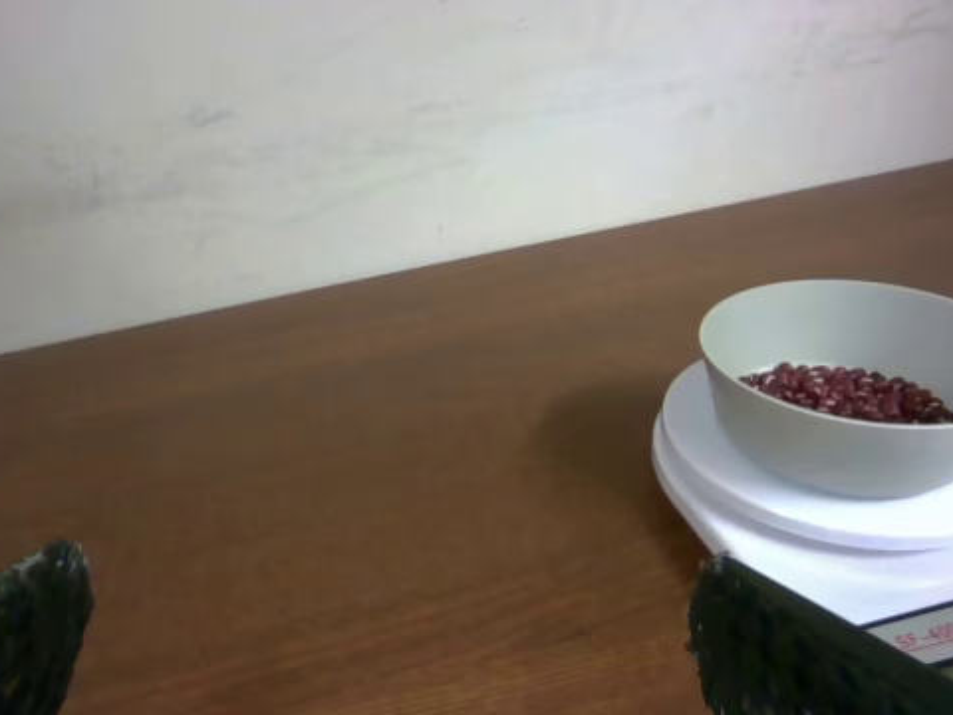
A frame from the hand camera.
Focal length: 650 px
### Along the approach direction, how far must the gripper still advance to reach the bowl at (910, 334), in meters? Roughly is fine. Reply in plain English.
The remaining forward travel before the fingers are even with the bowl at (910, 334) is 0.21 m.

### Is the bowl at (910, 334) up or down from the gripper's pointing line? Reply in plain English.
In gripper coordinates, pointing straight at the bowl at (910, 334) requires the gripper to move down.

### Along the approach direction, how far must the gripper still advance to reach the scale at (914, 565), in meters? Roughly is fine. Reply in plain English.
The remaining forward travel before the fingers are even with the scale at (914, 565) is 0.12 m.

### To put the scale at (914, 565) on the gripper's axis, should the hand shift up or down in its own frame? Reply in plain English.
In the end effector's frame, pointing straight at the scale at (914, 565) requires the gripper to move down.

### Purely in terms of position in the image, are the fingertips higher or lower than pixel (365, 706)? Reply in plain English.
The fingertips are higher in the image.

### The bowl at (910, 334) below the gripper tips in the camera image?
No.

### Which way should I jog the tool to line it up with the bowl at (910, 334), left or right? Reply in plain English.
The bowl at (910, 334) is positioned to the gripper's right.

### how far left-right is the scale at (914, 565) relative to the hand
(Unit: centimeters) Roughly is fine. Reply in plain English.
To be in line with the scale at (914, 565), the fingertips should slide 20 cm right.

